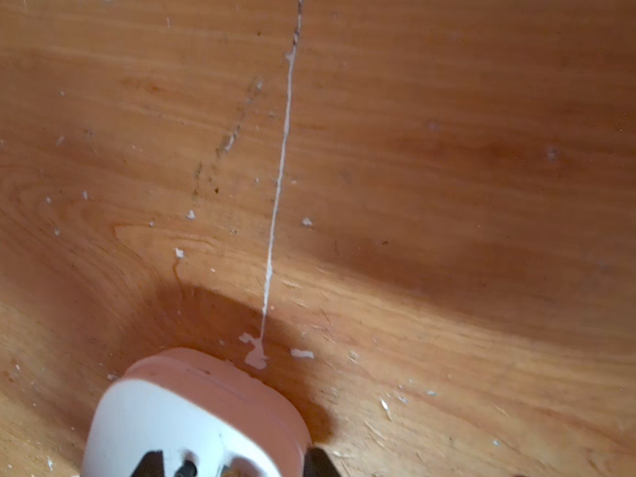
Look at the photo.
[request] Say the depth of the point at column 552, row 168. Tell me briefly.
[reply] The camera is 0.148 metres from the point at column 552, row 168.
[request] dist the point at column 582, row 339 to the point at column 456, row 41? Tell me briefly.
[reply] Straight line: 0.106 metres.
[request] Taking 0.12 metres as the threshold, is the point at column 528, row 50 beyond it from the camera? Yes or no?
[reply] Yes
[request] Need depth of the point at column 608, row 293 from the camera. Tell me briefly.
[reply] Its depth is about 0.145 metres.
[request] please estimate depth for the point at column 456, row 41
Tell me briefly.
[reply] About 0.152 metres.
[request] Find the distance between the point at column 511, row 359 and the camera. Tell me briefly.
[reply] 0.149 metres.
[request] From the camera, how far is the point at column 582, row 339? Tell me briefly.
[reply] Roughly 0.146 metres from the viewpoint.
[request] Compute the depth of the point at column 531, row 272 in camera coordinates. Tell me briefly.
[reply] 0.148 metres.
